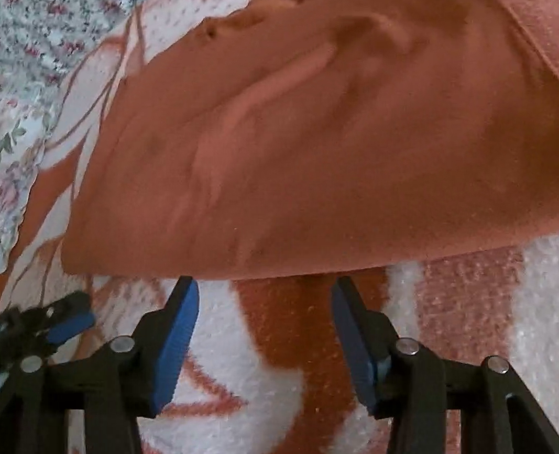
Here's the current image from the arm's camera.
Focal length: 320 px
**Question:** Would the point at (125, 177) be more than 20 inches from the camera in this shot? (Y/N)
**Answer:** N

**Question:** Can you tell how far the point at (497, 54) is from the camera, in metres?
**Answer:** It's 0.150 metres away.

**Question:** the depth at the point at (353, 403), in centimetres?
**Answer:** About 14.3 centimetres from the camera.

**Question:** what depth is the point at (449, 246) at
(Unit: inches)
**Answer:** Looks like 5.6 inches.

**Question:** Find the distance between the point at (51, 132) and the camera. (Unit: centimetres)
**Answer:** Somewhere near 54.8 centimetres.

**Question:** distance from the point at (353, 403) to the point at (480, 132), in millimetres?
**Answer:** Approximately 156 millimetres.

